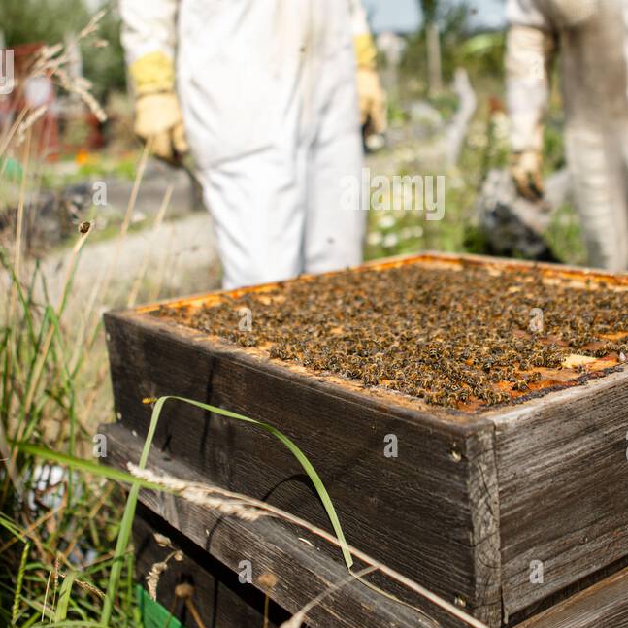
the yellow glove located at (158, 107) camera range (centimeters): 251.3
